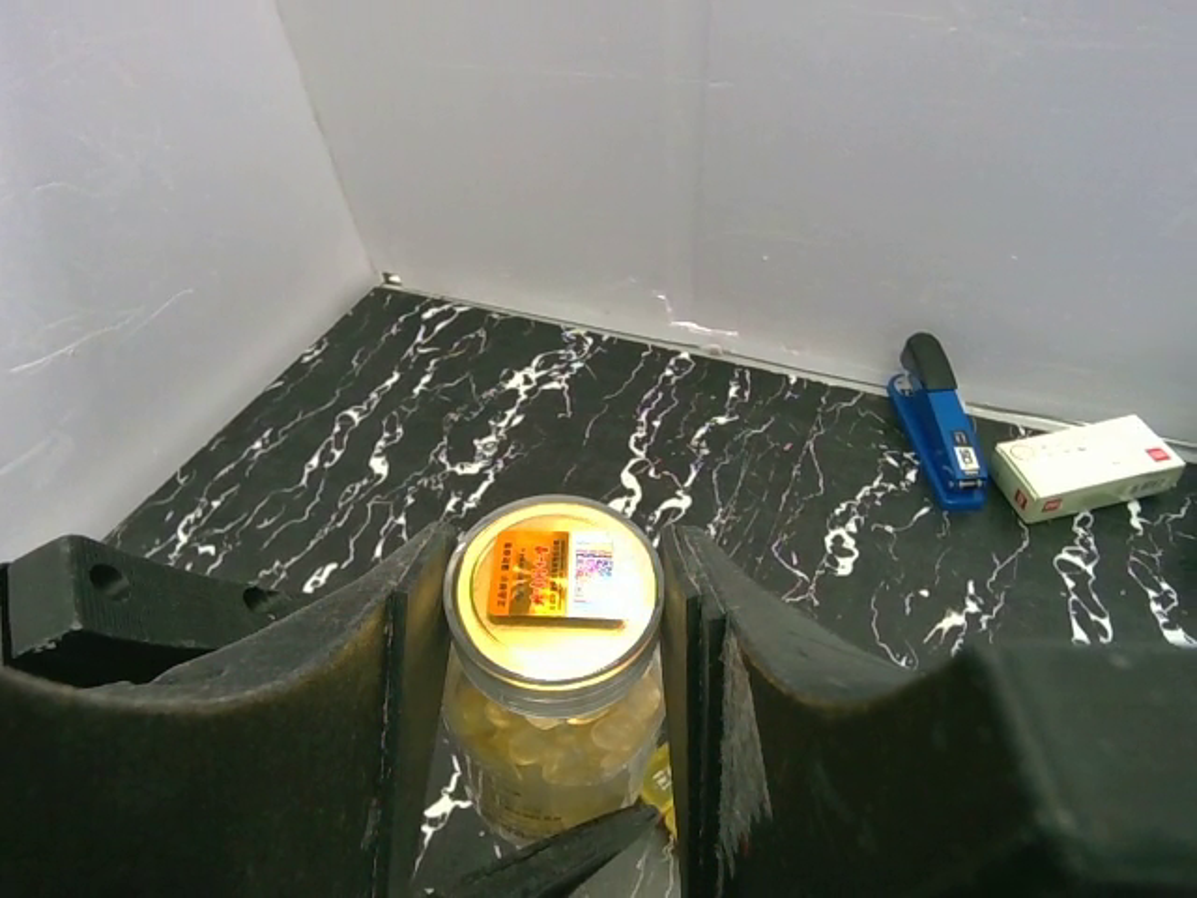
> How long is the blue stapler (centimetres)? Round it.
Best guess, 15 cm.
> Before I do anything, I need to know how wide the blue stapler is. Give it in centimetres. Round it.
About 5 cm.
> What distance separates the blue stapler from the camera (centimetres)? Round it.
59 cm.
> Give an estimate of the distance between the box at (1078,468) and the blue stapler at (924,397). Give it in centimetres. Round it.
Around 12 cm.
